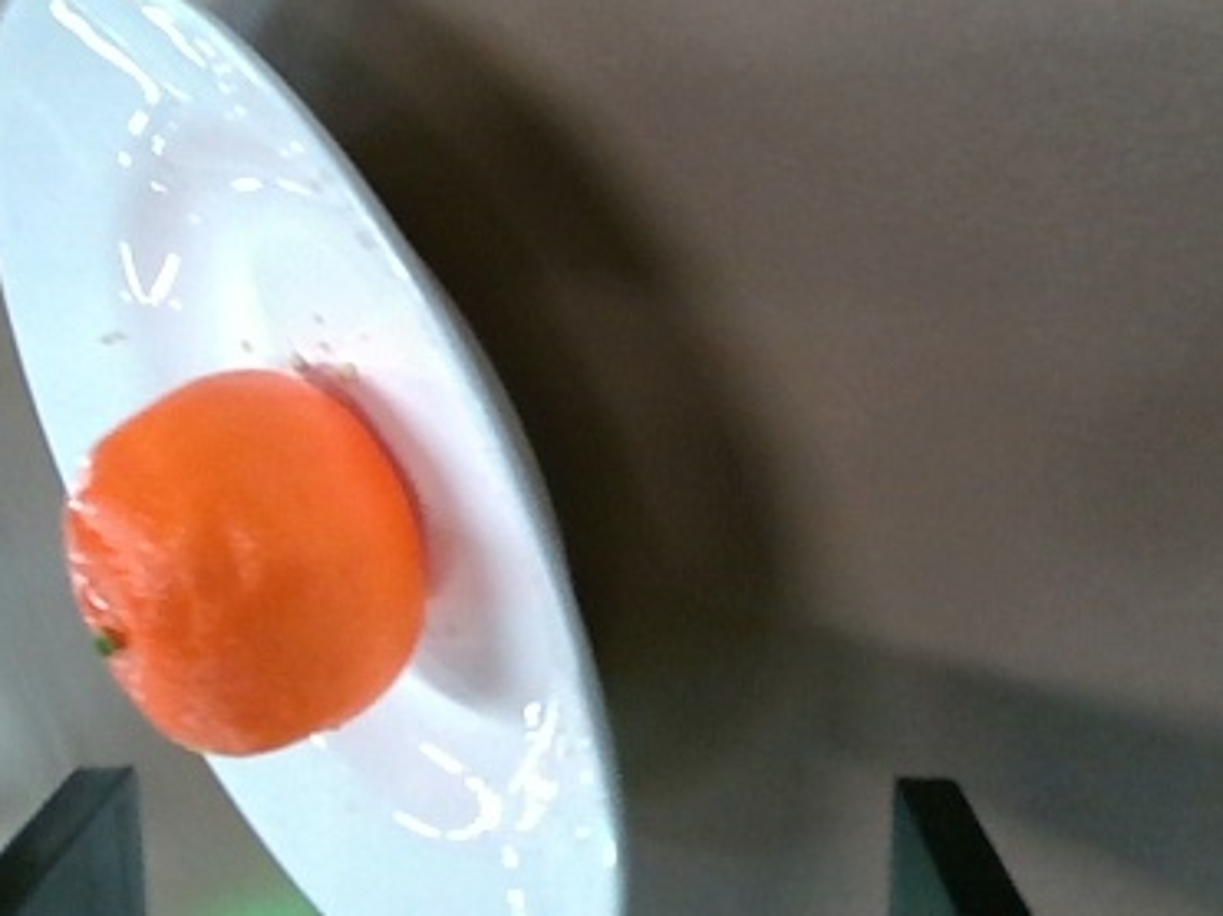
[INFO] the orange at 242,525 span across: 62 mm
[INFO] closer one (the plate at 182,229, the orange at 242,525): The orange
